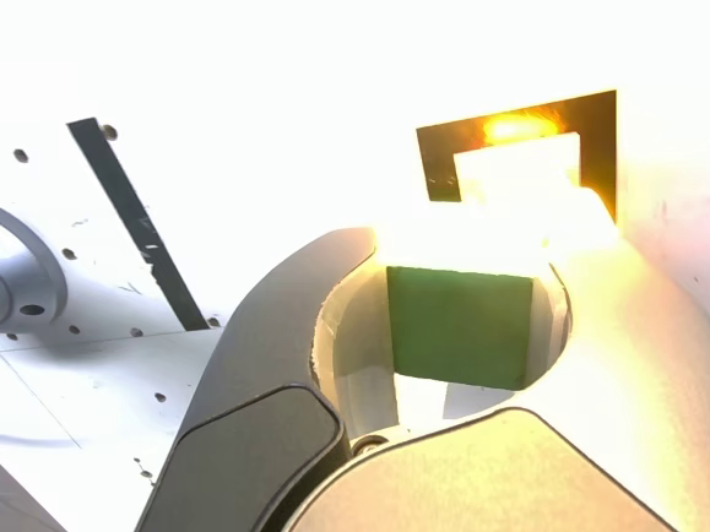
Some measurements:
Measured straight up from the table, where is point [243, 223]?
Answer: Its height is 0.0 centimeters.
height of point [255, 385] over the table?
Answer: Its height is 19.5 centimeters.
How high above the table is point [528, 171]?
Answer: Its height is 0.0 centimeters.
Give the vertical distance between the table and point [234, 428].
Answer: It's 20.3 centimeters up.
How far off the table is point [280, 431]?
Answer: Its height is 20.3 centimeters.
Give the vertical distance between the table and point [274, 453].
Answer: It's 20.7 centimeters up.
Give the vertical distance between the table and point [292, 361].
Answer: Its height is 19.0 centimeters.
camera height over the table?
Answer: The camera is at 24.7 centimeters.
